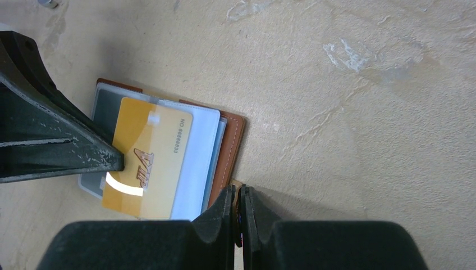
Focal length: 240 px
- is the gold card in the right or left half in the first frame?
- left
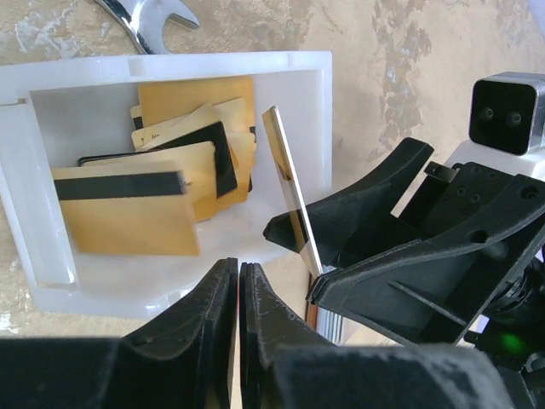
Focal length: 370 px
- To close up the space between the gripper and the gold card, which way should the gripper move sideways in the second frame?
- left
